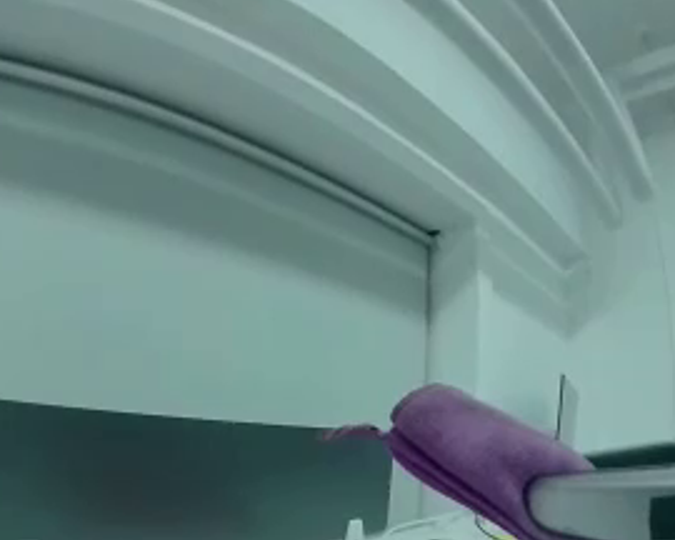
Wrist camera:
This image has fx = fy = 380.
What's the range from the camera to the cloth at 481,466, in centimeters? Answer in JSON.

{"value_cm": 15.6}

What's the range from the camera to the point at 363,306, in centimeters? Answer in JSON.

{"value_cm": 122.9}

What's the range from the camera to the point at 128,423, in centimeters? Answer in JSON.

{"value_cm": 47.8}

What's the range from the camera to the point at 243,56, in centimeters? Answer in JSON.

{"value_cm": 93.8}

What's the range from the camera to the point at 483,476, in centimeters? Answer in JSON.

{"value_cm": 15.4}

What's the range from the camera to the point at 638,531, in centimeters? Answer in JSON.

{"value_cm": 9.9}

